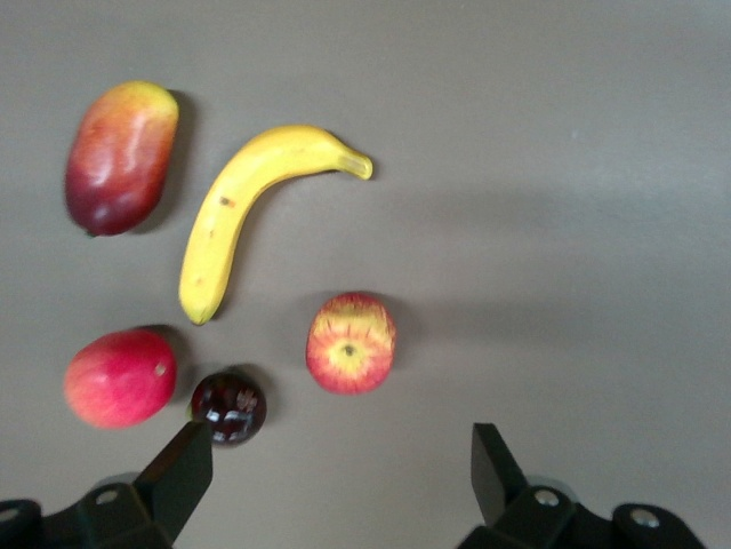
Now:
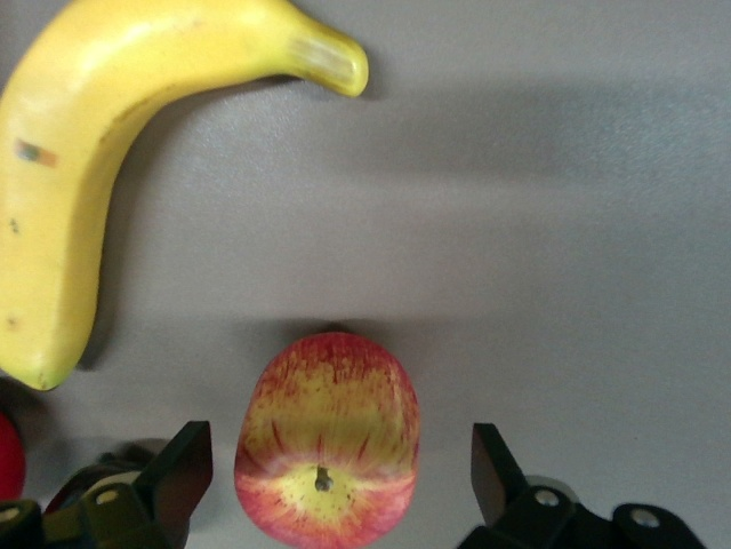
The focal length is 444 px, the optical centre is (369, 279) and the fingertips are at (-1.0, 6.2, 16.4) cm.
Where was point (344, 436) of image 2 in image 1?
[360, 325]
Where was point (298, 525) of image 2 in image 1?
[336, 376]
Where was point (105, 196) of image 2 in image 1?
[244, 223]
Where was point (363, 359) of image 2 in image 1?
[368, 301]
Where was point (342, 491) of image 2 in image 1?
[358, 356]
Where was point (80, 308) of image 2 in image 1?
[225, 280]
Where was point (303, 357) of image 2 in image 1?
[339, 300]
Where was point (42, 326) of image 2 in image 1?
[211, 284]
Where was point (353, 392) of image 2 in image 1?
[364, 311]
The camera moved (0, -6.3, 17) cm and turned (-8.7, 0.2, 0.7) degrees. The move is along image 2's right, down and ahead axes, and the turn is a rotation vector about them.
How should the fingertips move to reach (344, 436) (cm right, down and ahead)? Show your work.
In image 1: (360, 325)
Lens distortion: small
Corrected for the turn = (360, 325) rotated by (8.7, -0.2, -0.7) degrees = (359, 258)
Disparity in y = 258 - 436 = -178 px
Pixels from centre = 258 - 279 = -21 px
Depth = (focal length * move down - pixels from centre * move ahead) / disparity = (444 * (-6.3) - (-21) * 17) / (-178) = (-2797.2 - (-357)) / (-178) = -2440.2 / (-178) = 13.7 cm
Right of the camera = (x - centre x) * depth / focal length = (344 - 369) * 13.7 / 444 = -0.8 cm
Down from the camera = (y - centre y) * depth / focal length = (436 - 279) * 13.7 / 444 = 4.8 cm
From the fingertips = (right, down, depth) - fingertips = (-0.8, 4.8, 13.7) - (-1.0, 6.2, 16.4) = (0.2, -1.4, -2.7) cm
Is that point where the fingertips would close? maybe
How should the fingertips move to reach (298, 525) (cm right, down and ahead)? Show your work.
In image 1: (336, 376)
Lens distortion: small
Corrected for the turn = (336, 376) rotated by (8.7, -0.2, -0.7) degrees = (336, 308)
Disparity in y = 308 - 525 = -217 px
Pixels from centre = 308 - 279 = 29 px
Depth = (focal length * move down - pixels from centre * move ahead) / disparity = (444 * (-6.3) - 29 * 17) / (-217) = (-2797.2 - 493) / (-217) = -3290.2 / (-217) = 15.2 cm
Right of the camera = (x - centre x) * depth / focal length = (298 - 369) * 15.2 / 444 = -2.4 cm
Down from the camera = (y - centre y) * depth / focal length = (525 - 279) * 15.2 / 444 = 8.4 cm
From the fingertips = (right, down, depth) - fingertips = (-2.4, 8.4, 15.2) - (-1.0, 6.2, 16.4) = (-1.4, 2.2, -1.2) cm
Is that point where the fingertips would close? no
